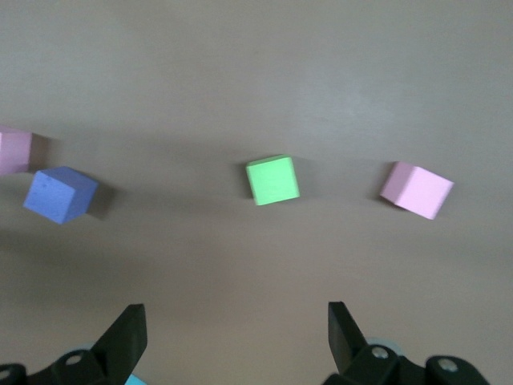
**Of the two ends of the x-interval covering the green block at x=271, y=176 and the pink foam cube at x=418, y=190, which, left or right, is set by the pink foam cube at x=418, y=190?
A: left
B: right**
B: right

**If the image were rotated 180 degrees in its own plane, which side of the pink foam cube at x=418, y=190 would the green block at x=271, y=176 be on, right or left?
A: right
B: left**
A: right

